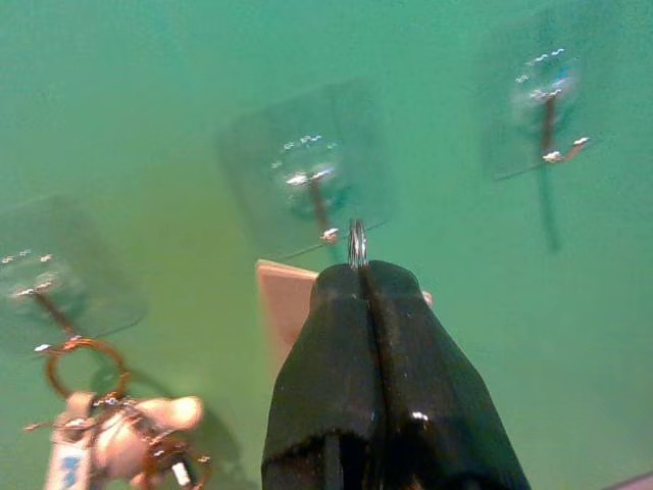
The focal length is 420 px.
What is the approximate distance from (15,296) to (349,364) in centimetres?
14.6

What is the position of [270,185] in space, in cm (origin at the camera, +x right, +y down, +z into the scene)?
(-2.1, -2.1, 15.0)

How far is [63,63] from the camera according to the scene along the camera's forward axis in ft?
0.39

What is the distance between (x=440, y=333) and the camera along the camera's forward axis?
0.231 feet

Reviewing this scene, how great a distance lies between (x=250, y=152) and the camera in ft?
0.47

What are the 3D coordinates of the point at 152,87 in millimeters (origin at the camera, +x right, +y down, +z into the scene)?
(-55, -49, 128)

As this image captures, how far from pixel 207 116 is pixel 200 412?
0.13 m

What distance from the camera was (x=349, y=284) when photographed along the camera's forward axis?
0.287 feet

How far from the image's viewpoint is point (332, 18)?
12.8 centimetres

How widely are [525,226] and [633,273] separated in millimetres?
74

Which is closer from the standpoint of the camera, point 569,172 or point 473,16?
point 473,16

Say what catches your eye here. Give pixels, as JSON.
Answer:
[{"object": "silver key ring", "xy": [358, 245]}, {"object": "pale tan tag", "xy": [285, 305]}]

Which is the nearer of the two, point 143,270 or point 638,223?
point 143,270

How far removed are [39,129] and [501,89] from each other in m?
0.15

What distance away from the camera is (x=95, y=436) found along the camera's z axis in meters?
0.17

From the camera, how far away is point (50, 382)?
0.551 ft

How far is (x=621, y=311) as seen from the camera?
0.22m

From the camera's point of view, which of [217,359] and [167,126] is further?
[217,359]
